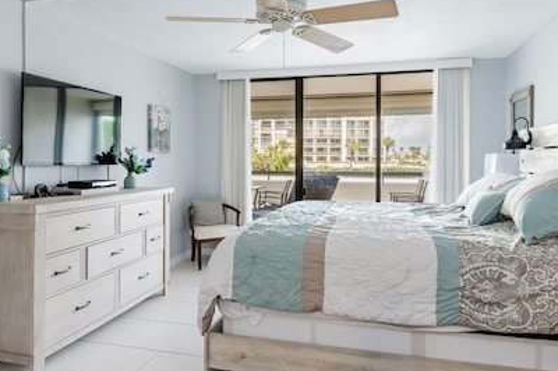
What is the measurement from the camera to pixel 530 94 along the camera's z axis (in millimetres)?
3729

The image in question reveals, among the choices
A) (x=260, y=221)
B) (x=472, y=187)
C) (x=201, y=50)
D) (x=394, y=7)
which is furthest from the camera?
(x=201, y=50)

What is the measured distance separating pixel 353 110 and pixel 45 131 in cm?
374

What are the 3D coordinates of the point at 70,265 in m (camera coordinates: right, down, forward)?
(-1.38, 0.52, 2.65)

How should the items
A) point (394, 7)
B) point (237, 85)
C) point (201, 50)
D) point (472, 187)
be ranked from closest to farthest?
point (394, 7) < point (472, 187) < point (201, 50) < point (237, 85)

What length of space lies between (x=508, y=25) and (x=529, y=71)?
0.61 metres

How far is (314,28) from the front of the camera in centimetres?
259

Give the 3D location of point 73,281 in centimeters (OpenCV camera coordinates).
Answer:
(-137, 63, 268)

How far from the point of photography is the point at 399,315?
188 cm

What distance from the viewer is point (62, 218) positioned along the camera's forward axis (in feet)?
8.42

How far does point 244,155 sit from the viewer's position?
210 inches

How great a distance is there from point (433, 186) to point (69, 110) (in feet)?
12.9

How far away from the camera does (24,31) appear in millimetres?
2872

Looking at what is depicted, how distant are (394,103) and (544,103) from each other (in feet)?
6.35

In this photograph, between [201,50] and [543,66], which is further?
[201,50]

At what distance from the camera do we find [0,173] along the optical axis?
2.47 m

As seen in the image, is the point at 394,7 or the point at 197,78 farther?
the point at 197,78

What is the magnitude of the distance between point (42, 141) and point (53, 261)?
38.0 inches

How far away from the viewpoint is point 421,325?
6.11 ft

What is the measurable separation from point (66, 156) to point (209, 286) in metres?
1.86

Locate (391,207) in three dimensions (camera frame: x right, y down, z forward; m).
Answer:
(0.95, 0.18, 3.46)

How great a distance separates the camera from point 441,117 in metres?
4.72
